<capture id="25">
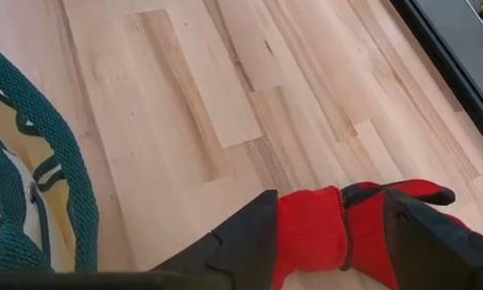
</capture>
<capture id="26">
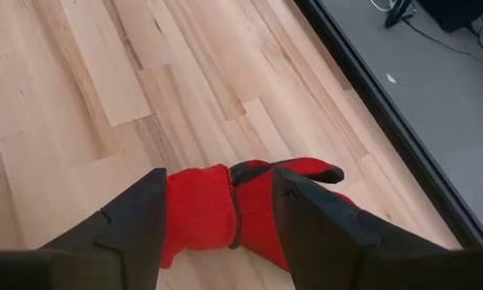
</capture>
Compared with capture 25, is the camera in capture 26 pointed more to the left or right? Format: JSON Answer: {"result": "right"}
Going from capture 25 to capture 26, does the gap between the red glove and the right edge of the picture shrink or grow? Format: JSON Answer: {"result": "grow"}
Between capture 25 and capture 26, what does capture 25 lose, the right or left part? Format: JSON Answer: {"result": "right"}
